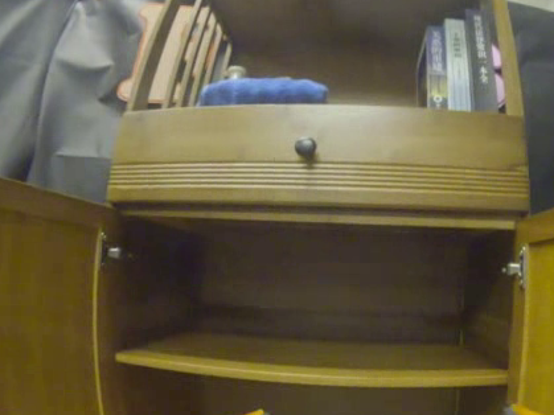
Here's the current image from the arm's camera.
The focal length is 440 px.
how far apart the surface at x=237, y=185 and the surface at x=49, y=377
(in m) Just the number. 0.348
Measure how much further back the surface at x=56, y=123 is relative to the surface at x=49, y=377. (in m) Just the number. 0.471
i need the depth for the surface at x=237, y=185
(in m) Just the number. 0.525
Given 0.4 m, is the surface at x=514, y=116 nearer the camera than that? no
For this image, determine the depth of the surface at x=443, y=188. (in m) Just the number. 0.482
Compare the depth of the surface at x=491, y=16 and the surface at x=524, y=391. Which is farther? surface at x=491, y=16
